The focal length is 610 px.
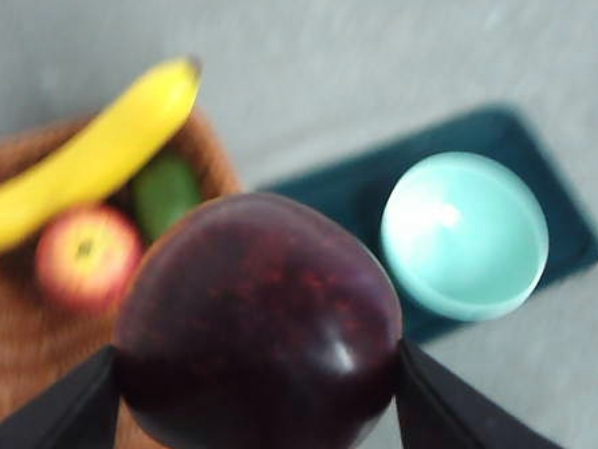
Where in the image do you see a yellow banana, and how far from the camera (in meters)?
[74,164], 0.395 meters

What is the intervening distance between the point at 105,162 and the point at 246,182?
134 millimetres

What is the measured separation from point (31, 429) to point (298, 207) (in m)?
0.07

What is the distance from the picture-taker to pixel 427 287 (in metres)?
0.46

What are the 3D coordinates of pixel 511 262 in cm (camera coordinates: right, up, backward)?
(16.1, -2.8, -47.8)

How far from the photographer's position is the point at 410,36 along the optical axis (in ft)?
1.91

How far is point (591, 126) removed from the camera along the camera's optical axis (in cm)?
58.1

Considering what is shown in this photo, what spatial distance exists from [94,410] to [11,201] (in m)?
0.33

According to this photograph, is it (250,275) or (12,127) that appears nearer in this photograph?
(250,275)

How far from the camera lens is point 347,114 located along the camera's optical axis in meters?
0.54

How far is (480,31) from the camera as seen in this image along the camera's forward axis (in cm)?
59.8

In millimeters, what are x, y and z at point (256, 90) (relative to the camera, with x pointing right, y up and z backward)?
(-37, 118, -531)

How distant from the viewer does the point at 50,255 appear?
1.227ft

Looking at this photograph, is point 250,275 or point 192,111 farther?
point 192,111

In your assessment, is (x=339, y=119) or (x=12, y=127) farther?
(x=339, y=119)

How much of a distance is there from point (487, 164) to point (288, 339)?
47.8 cm

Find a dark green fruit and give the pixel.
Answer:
(165,192)

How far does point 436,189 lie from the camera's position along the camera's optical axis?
0.49 m

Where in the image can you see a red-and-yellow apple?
(87, 259)

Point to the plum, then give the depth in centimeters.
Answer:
(260, 353), 10.4 centimeters

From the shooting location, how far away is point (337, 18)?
574 mm
